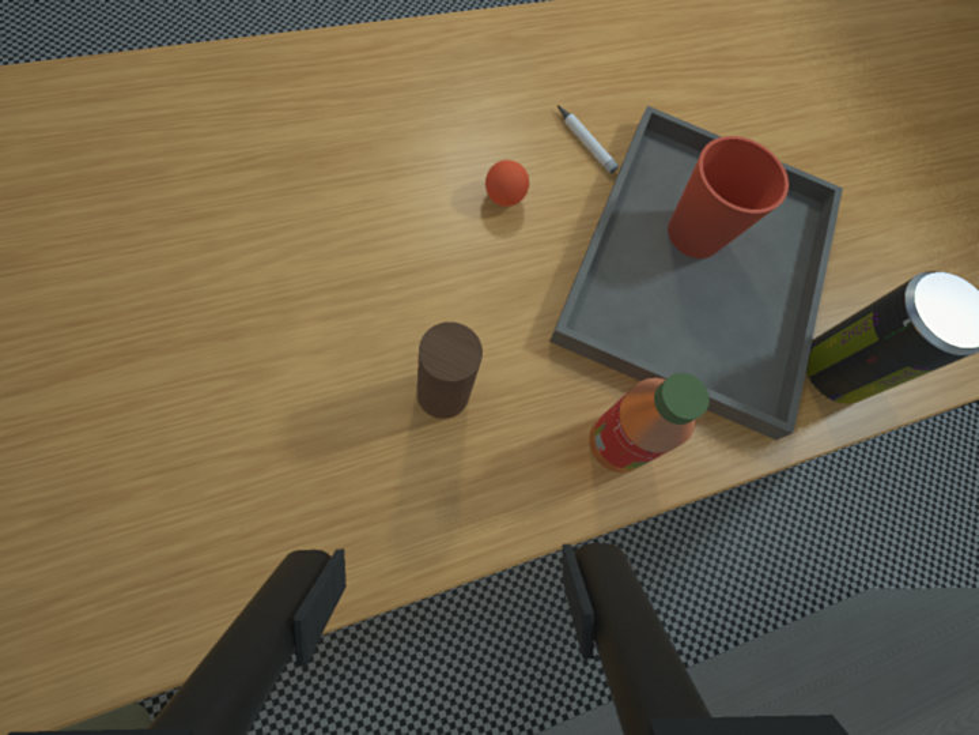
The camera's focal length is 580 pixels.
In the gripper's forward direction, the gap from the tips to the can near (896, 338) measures 28.4 cm.
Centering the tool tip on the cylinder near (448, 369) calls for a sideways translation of 1.9 cm left.
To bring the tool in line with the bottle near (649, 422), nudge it right.
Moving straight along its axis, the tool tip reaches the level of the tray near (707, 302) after 39.4 cm.
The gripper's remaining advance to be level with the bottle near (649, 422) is 23.3 cm.
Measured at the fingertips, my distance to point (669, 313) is 42.2 cm.
